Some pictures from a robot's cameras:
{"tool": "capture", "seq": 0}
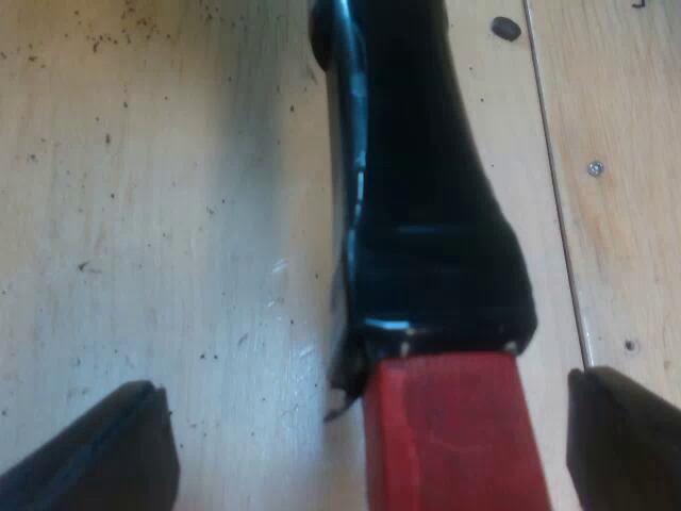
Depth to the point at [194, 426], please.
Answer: Roughly 22.5cm.
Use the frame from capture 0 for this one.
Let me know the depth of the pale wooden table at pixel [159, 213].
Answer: The depth is 24.8cm.
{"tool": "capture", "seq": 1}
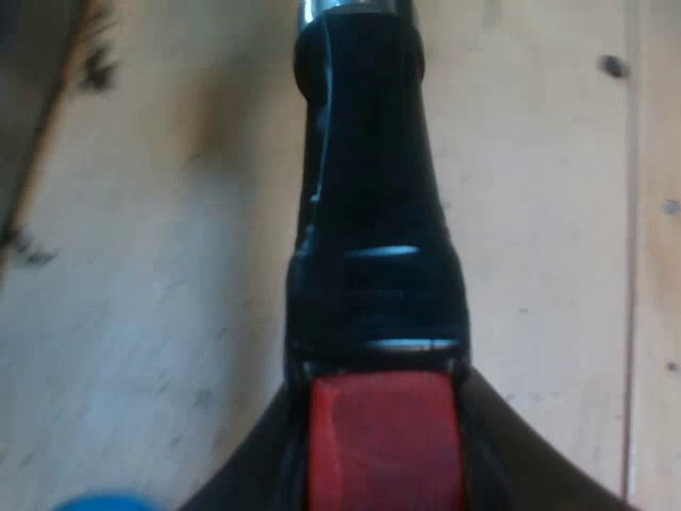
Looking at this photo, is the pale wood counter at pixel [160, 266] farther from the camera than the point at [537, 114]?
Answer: Nope.
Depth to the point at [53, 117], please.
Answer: The point at [53, 117] sits about 25.2cm away.
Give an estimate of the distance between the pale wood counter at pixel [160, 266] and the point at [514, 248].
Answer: Roughly 14.1cm.
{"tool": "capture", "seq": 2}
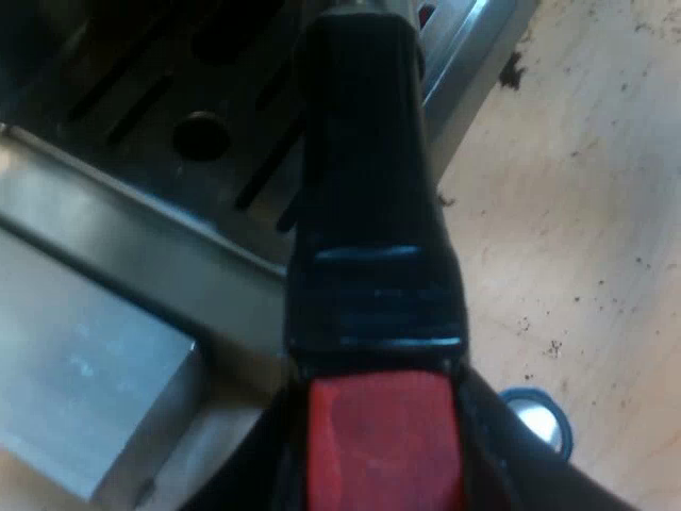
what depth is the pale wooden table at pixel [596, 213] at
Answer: Close to 28.7cm.
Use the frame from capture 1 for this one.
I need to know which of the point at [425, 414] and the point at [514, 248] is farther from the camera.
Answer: The point at [514, 248], I'd say.
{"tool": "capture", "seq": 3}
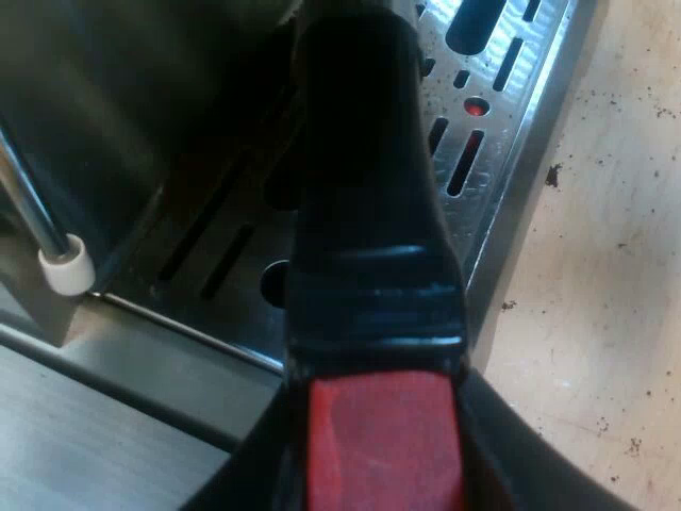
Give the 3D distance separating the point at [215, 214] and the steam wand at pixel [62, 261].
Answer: Just about 6.6cm.
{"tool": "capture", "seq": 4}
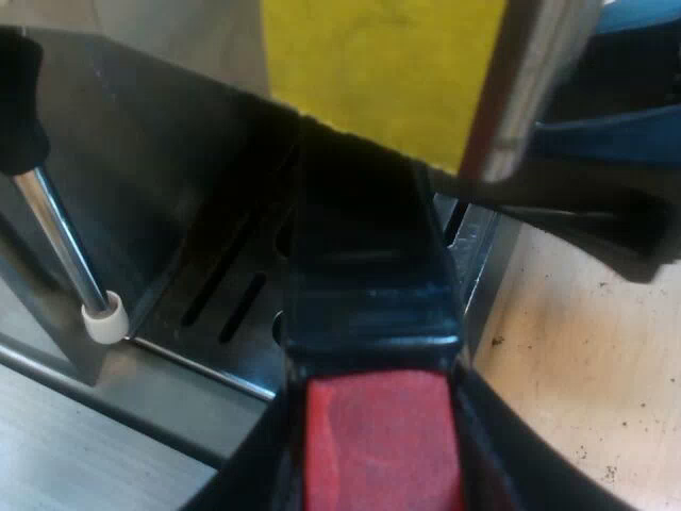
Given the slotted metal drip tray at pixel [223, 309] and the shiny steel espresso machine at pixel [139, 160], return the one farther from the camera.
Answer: The slotted metal drip tray is more distant.
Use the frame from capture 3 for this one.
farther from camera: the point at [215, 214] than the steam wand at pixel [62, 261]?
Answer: Yep.
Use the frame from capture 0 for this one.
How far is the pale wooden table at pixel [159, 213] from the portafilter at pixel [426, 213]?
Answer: About 18.1cm.
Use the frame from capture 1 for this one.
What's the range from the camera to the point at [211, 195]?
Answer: Roughly 25.4cm from the viewpoint.
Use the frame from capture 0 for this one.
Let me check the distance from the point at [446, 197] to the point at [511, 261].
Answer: approx 1.3cm
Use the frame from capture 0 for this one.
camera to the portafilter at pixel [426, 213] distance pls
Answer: I'd say 8.7cm.
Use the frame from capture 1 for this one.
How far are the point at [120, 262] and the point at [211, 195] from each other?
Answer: About 4.3cm apart.
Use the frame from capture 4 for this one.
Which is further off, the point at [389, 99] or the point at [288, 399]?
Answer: the point at [288, 399]
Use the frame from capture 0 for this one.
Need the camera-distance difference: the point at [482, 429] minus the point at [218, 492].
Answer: Around -14.1cm, I think.
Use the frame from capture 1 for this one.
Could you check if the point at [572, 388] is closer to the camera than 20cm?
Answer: Nope.
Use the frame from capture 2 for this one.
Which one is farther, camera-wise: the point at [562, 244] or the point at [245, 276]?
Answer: The point at [562, 244] sits farther back.
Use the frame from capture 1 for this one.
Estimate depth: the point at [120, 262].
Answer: About 23.9cm.
